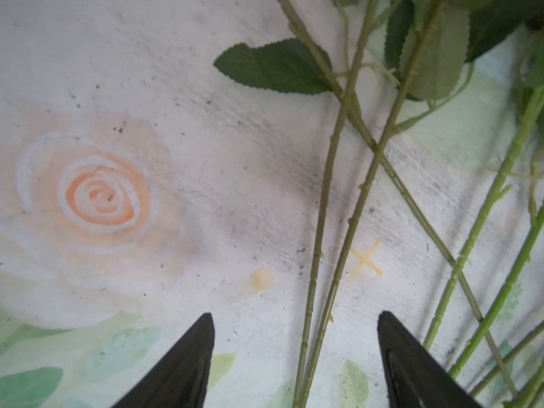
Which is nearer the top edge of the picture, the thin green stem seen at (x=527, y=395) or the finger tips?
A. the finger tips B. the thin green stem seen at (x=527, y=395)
A
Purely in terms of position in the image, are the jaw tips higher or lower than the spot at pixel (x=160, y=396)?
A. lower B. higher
B
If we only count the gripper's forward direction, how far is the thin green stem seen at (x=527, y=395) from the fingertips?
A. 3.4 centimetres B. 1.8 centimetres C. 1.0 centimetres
A
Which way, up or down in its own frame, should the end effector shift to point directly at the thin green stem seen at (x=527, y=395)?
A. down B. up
A
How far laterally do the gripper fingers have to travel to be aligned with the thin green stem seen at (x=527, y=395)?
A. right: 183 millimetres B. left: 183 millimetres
A
